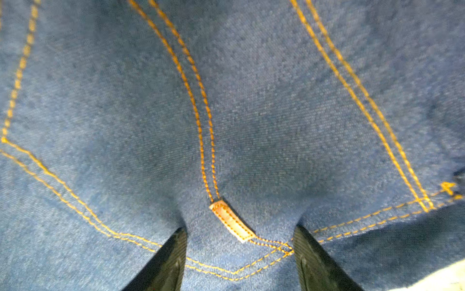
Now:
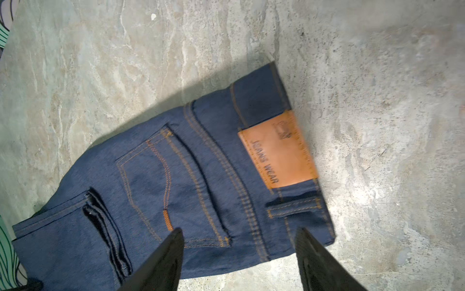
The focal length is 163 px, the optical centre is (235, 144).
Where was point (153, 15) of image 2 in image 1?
out of view
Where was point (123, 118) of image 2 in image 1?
out of view
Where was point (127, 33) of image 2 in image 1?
out of view
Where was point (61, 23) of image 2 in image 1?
out of view
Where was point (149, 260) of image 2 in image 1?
on the gripper
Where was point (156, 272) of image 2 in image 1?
on the gripper
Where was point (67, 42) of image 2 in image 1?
out of view
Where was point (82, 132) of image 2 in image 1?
out of view
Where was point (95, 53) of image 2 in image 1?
out of view
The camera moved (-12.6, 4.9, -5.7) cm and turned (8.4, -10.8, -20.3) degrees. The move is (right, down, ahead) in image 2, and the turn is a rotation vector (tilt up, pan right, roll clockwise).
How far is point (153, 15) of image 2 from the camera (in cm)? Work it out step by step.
Same point in image 1: out of view, so can't triangulate
Estimated depth ≈ 21.3 cm
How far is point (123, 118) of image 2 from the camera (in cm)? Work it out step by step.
Same point in image 1: out of view, so can't triangulate
Estimated depth ≈ 25.5 cm
